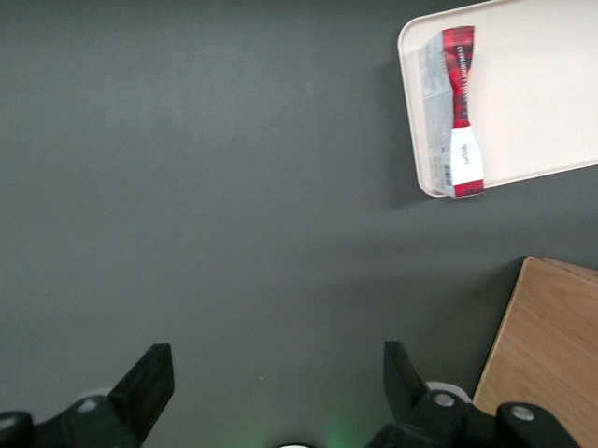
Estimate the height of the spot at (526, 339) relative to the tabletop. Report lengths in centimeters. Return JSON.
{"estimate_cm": 8.8}
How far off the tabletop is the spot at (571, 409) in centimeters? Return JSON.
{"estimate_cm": 19.6}
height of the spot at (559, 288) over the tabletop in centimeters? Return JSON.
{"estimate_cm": 11.3}
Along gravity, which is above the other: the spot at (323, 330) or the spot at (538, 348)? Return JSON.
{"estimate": "spot at (538, 348)"}
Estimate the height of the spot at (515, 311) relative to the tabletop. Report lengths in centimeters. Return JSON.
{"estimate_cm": 3.8}
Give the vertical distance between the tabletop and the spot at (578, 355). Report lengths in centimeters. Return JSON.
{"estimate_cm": 18.1}
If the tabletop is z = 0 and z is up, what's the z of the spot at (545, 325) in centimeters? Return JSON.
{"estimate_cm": 11.5}
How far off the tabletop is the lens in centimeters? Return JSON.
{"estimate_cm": 57.8}
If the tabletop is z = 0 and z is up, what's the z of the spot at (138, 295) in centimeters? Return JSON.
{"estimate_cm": 0.0}
